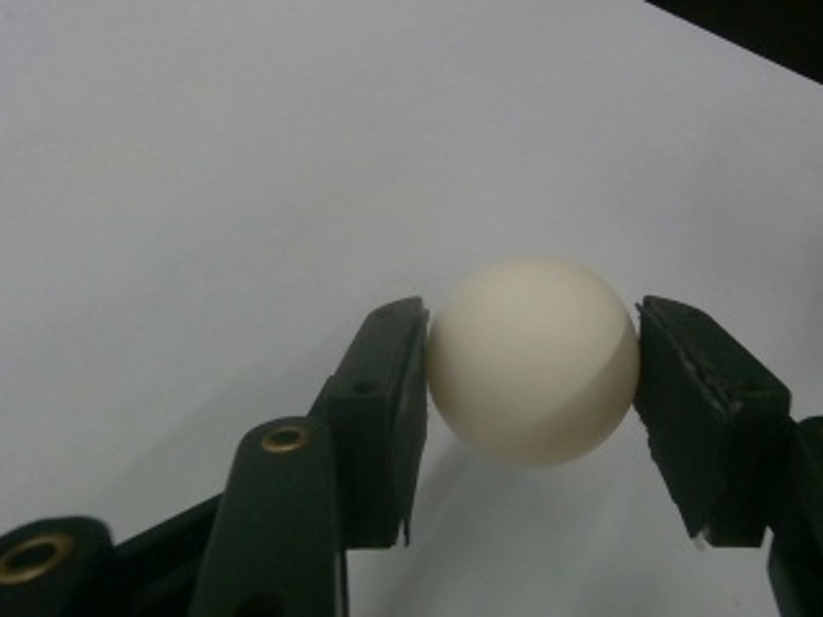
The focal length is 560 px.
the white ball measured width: 33 millimetres
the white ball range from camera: 77 millimetres
